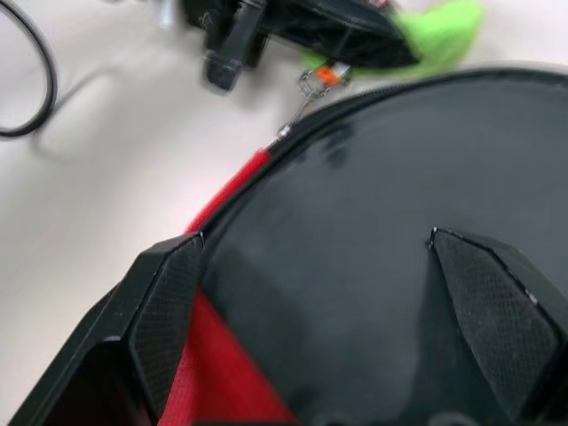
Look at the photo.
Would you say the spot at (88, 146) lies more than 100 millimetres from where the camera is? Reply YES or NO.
YES
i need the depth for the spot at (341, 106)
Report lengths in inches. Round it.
5 inches
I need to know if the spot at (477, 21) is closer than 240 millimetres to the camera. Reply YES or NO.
YES
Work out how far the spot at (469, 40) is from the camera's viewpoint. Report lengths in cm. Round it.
15 centimetres
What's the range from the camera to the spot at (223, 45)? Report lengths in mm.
150 millimetres
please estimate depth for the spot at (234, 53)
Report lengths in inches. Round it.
6 inches
